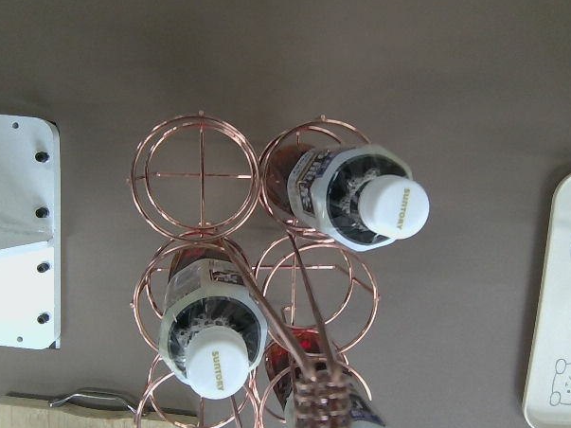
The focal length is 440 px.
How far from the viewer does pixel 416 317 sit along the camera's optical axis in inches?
19.57

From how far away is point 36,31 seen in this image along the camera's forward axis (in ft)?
1.493

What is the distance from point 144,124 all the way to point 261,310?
28.2cm

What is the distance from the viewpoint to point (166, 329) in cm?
26.0

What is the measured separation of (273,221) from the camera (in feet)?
1.578

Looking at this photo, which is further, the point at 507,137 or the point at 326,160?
the point at 507,137

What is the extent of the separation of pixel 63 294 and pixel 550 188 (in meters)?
0.547

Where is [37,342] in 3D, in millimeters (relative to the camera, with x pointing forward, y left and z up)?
(488, 278, -144)

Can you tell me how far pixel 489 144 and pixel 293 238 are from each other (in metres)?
0.227

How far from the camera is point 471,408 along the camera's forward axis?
1.684 ft

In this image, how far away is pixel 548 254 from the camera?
1.575ft

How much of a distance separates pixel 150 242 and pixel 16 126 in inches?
7.10

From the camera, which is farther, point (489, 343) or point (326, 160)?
point (489, 343)

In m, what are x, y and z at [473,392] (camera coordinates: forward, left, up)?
(0.510, -0.219, -0.207)

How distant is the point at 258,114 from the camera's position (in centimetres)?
46.4

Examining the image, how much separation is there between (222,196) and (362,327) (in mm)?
216

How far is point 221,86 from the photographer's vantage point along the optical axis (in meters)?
0.460

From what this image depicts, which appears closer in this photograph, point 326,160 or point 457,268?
point 326,160

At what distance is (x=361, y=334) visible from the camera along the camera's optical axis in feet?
1.624

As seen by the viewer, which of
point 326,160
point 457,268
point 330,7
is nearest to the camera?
point 326,160

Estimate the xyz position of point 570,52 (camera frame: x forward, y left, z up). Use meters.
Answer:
(0.446, -0.287, 0.163)

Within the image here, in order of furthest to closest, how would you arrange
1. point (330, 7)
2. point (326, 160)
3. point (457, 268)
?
point (457, 268), point (330, 7), point (326, 160)

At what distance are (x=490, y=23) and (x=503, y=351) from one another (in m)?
0.355
